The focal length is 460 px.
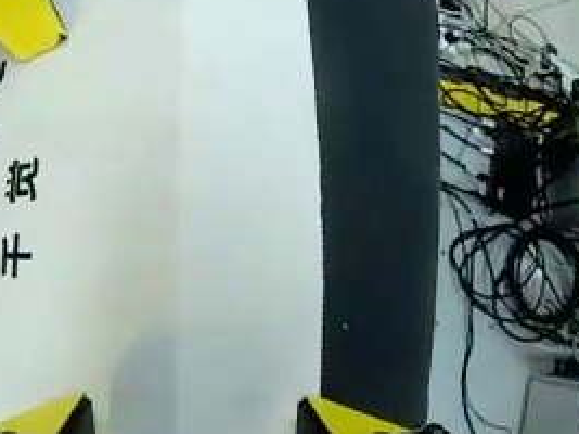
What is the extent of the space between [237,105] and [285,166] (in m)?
0.022

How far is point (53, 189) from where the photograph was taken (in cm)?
12.3

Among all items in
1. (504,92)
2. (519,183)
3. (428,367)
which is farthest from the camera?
(504,92)

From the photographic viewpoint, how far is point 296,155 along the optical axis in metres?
0.135

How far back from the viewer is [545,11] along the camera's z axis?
126.8cm

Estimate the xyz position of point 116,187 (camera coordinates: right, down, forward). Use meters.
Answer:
(-0.047, -0.008, 0.117)

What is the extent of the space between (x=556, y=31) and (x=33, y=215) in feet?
5.353

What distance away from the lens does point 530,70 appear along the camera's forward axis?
1167 millimetres

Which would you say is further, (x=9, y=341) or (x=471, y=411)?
(x=471, y=411)

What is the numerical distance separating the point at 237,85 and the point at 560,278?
106.7cm

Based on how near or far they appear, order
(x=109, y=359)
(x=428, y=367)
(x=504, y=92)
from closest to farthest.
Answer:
(x=109, y=359), (x=428, y=367), (x=504, y=92)

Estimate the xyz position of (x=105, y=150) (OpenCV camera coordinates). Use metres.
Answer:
(-0.051, -0.019, 0.120)

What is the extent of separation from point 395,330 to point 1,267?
16.8cm

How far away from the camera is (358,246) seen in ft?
0.688

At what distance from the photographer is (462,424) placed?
0.877m

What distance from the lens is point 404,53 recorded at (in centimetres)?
23.3

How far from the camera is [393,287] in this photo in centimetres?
20.9

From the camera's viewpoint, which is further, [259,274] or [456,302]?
[456,302]

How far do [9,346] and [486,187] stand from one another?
101.0cm

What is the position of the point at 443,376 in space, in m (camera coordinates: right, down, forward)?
(0.334, 0.323, 0.883)

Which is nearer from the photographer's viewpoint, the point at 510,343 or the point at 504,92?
the point at 510,343

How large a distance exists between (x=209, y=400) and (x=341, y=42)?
0.623 ft

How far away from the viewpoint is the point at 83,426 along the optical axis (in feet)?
0.307
